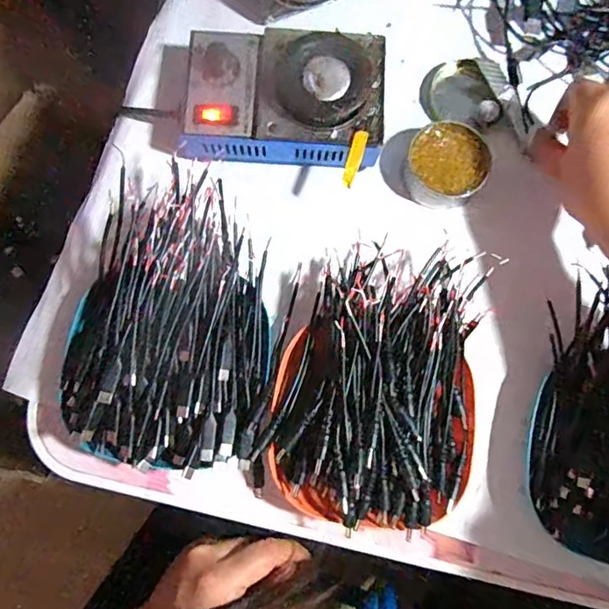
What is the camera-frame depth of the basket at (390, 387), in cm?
35.1
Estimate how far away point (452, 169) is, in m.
0.395
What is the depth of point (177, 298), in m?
0.327
